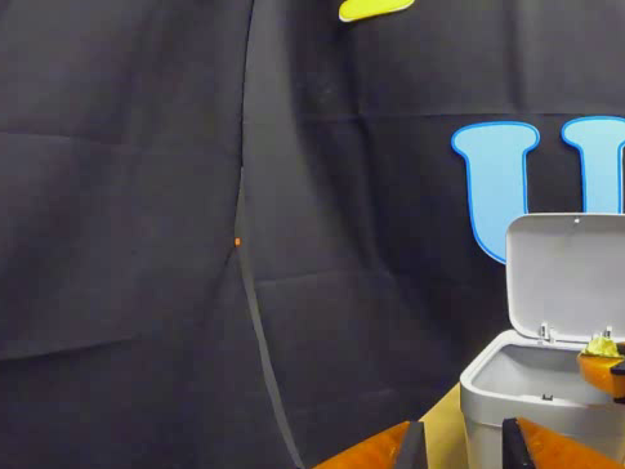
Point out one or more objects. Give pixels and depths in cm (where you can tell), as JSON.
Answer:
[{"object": "grey desktop bin", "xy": [498, 376], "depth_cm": 51.1}, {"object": "yellow crumpled paper", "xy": [599, 344]}]

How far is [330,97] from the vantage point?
2.791 feet

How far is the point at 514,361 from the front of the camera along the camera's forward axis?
0.533 metres

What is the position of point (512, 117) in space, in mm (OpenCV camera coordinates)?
(344, -240, 642)

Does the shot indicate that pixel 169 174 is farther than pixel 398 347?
No

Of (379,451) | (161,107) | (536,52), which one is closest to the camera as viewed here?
(379,451)

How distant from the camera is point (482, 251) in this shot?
29.29 inches

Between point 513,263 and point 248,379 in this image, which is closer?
point 513,263

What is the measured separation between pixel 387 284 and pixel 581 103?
0.600 metres

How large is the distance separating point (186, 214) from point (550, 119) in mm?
718

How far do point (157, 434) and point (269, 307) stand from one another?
428mm

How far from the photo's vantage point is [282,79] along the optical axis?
0.870 meters

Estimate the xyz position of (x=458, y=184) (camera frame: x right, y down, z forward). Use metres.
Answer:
(0.273, -0.108, 0.739)

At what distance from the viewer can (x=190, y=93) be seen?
796mm

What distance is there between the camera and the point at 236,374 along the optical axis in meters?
0.889

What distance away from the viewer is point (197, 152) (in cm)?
82.2

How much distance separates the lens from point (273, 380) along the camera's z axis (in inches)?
37.85

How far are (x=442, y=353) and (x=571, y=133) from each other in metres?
0.618
